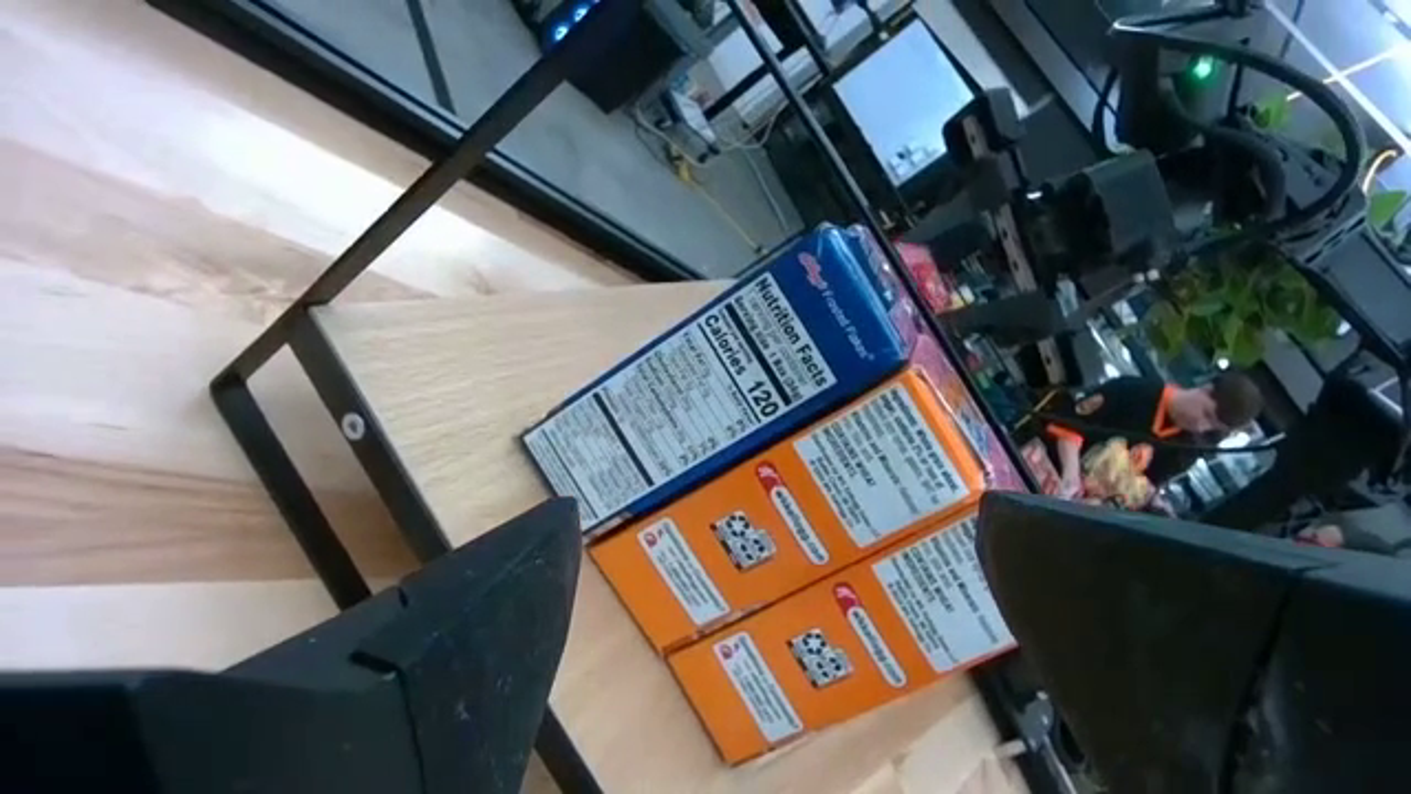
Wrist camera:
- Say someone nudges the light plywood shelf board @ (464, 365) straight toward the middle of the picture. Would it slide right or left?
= right
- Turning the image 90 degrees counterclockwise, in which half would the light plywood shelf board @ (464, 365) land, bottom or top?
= bottom
